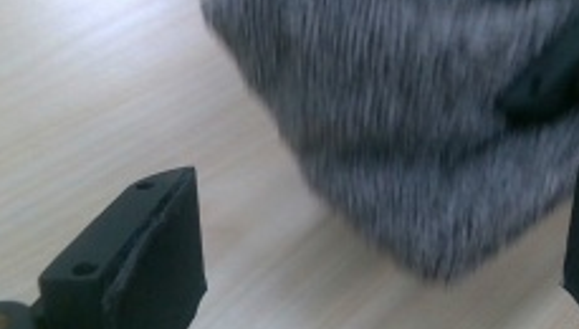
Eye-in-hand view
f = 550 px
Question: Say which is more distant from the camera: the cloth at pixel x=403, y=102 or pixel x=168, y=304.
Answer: cloth at pixel x=403, y=102

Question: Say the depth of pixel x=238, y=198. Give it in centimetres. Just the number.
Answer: 21.3

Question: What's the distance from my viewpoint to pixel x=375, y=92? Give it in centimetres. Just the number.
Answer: 14.2

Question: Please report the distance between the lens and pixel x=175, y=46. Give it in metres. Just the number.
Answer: 0.260

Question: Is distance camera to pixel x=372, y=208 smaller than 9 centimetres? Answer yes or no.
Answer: No

